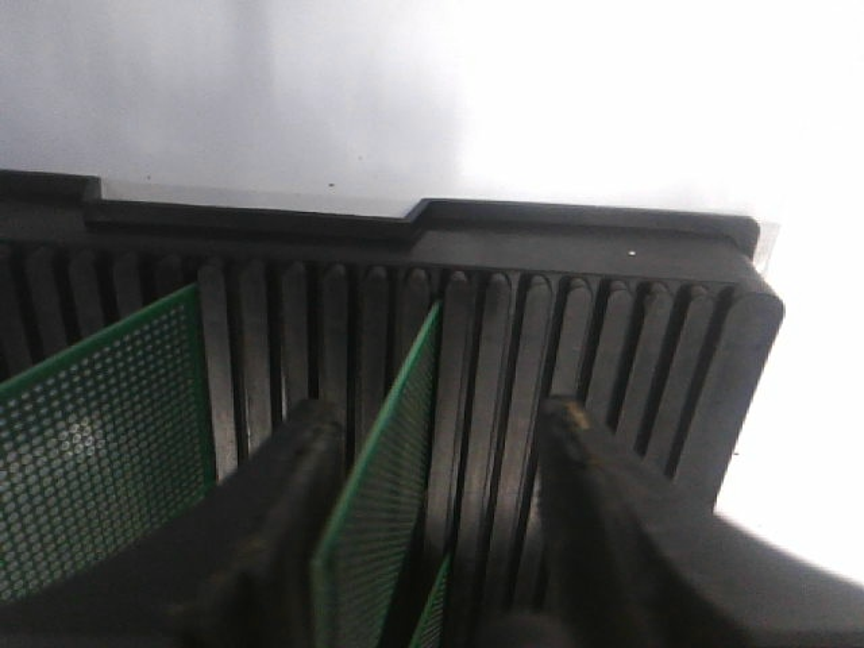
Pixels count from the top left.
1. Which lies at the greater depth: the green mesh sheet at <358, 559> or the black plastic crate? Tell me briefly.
The black plastic crate is farther.
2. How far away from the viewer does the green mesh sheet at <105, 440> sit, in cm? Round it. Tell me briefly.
I'd estimate 14cm.
